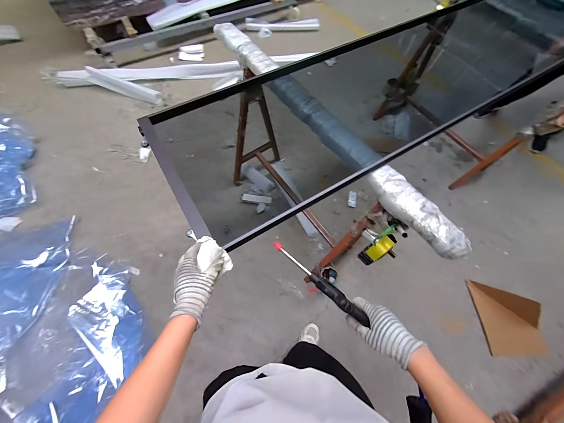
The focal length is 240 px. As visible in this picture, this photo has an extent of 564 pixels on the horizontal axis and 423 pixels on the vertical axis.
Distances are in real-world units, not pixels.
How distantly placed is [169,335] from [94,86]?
8.418 feet

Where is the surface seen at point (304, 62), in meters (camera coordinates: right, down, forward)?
(0.087, -0.583, 0.946)

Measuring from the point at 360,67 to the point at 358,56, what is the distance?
9.4 cm

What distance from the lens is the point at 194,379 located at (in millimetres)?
1327

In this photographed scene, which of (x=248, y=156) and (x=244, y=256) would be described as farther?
(x=248, y=156)

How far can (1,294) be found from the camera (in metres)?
1.263

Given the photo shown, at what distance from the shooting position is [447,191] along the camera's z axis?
1715 millimetres

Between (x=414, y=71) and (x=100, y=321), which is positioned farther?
(x=414, y=71)

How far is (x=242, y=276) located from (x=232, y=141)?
1.012 m

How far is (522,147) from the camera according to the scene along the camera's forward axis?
1888 mm

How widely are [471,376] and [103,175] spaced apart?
2.545 m

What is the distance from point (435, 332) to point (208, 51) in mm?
2854

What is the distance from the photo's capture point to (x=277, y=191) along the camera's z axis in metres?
1.663

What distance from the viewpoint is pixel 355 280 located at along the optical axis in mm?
1455

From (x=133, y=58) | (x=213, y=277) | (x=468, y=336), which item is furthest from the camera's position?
(x=133, y=58)

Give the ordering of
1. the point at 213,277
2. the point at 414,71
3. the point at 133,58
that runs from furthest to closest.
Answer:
the point at 133,58 > the point at 414,71 > the point at 213,277

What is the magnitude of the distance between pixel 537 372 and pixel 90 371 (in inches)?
90.16

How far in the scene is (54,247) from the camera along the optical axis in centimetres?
144.9

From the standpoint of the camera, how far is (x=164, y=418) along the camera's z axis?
3.925 ft

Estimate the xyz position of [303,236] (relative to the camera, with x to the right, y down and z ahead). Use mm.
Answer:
(136, 156, 1520)

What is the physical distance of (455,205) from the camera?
1.672 metres

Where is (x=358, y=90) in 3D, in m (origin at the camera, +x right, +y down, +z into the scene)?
(0.722, -1.138, 2.262)

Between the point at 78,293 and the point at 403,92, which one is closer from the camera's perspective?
the point at 78,293
